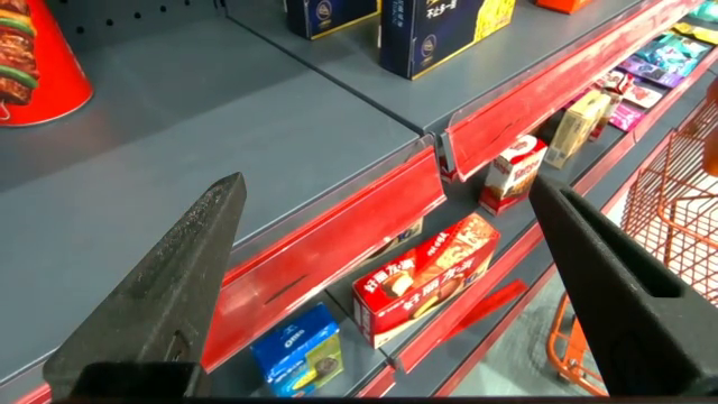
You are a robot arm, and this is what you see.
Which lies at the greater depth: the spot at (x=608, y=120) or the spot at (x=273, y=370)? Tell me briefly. Looks like the spot at (x=608, y=120).
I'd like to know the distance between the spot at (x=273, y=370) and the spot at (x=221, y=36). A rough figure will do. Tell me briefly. Estimated: 13 in.
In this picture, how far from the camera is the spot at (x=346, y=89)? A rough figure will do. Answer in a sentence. The spot at (x=346, y=89) sits about 11 in away.
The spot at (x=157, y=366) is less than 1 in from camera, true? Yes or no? no
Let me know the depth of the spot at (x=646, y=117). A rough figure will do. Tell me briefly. Looks like 36 in.
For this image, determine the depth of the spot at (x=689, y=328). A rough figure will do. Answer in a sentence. It's about 3 in away.
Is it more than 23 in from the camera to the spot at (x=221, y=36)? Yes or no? no
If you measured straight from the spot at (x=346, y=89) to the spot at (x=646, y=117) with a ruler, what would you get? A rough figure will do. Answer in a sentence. The distance is about 38 in.
